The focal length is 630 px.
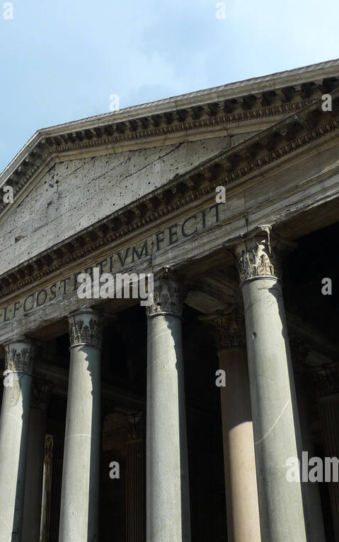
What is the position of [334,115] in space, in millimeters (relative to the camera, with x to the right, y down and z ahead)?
(2867, -2711, 11542)

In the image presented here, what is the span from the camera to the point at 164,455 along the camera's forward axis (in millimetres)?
11835

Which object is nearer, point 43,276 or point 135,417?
point 43,276

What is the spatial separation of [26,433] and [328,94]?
34.9 feet

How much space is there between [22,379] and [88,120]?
710 centimetres

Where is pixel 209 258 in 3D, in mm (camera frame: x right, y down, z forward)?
(800, -238, 13038)

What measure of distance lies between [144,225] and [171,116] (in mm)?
2509

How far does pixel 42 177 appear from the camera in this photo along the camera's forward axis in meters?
18.7

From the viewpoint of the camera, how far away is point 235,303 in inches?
601

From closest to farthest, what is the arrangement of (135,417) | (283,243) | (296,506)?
(296,506) → (283,243) → (135,417)

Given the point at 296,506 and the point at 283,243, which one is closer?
the point at 296,506

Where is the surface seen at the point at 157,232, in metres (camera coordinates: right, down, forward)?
(-0.28, -0.86, 14.16)

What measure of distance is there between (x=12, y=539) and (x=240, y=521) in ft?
18.6

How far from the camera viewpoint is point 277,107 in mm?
12459

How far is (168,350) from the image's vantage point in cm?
1282

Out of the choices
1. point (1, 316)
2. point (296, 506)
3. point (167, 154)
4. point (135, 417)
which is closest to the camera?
point (296, 506)

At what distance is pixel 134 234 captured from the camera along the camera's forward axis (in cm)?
1456

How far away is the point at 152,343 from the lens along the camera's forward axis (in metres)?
13.1

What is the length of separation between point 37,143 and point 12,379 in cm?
706

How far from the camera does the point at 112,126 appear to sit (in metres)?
16.1

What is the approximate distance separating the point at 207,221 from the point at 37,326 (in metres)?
5.77

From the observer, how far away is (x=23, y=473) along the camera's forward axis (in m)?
15.4

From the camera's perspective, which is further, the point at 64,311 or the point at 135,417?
the point at 135,417
